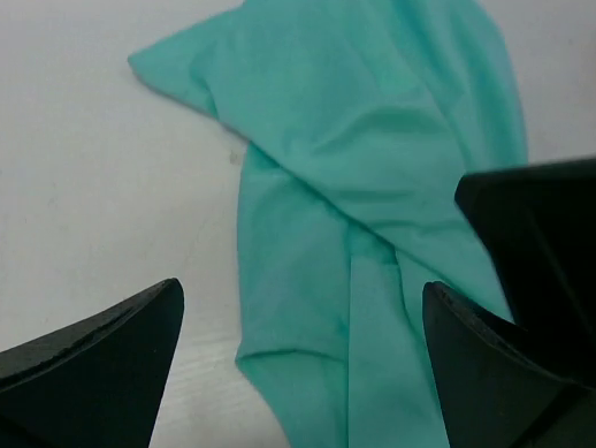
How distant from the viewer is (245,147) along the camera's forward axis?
14.66 inches

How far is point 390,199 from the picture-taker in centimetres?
36.8

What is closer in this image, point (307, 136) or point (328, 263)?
point (328, 263)

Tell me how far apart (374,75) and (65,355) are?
37.0cm

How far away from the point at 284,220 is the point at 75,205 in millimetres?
152

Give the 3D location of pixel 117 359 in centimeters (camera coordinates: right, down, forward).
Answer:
(-4.1, 3.1, 10.3)

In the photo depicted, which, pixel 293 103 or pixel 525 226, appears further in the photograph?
pixel 293 103

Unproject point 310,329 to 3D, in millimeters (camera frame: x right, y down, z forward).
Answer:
(9, 74, 316)

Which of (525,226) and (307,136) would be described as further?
(307,136)

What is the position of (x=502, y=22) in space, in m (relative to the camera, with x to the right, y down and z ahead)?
(0.218, -0.215, 0.475)

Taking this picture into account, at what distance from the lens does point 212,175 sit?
358mm

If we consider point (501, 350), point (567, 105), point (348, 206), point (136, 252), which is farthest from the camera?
point (567, 105)

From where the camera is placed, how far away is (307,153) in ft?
1.232

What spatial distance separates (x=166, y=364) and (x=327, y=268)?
0.211 metres

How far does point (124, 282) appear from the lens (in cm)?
31.6

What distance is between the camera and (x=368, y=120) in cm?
38.9

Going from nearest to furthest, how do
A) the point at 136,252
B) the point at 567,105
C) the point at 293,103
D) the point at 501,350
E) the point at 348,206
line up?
the point at 501,350 → the point at 136,252 → the point at 348,206 → the point at 293,103 → the point at 567,105

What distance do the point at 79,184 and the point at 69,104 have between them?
75 mm

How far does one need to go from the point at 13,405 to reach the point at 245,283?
0.256m

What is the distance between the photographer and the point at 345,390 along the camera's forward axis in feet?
0.990

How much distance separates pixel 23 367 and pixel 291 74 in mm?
366

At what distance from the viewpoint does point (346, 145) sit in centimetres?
38.5

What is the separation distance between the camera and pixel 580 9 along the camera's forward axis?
503 mm
